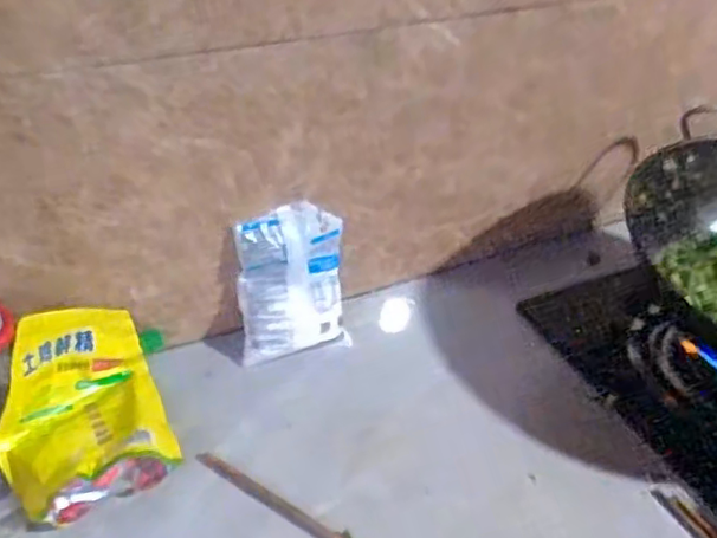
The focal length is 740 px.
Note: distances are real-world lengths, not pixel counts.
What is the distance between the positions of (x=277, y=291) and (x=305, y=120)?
165 mm

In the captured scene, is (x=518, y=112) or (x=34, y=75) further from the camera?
(x=518, y=112)

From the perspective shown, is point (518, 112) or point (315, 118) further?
point (518, 112)

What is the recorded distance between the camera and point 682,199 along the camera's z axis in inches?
33.68

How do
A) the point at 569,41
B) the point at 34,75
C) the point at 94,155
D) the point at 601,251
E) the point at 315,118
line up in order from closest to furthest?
the point at 34,75, the point at 94,155, the point at 315,118, the point at 569,41, the point at 601,251

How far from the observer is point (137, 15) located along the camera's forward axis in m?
0.524

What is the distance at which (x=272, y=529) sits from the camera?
1.927 feet

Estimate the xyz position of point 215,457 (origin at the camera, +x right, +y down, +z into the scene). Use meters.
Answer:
(-0.128, 0.168, 0.635)

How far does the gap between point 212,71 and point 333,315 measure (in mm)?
275

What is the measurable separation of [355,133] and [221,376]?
0.268 meters

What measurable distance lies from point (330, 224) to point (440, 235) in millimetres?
179

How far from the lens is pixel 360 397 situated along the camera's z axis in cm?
71.8

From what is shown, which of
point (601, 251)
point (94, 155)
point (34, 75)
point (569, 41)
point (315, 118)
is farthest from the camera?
point (601, 251)

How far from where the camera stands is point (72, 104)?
1.748ft

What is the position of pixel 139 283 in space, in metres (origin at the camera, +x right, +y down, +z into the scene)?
(-0.206, 0.014, 0.669)

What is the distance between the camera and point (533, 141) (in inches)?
33.43

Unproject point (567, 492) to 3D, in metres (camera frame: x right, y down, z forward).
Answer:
(0.184, 0.201, 0.665)

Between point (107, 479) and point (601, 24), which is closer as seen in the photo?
point (107, 479)

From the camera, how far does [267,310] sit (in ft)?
2.358

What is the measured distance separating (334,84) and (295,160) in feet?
0.246

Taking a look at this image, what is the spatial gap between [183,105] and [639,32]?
0.524 metres

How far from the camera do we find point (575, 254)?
0.971 meters

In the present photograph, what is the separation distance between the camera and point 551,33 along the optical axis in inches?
30.46
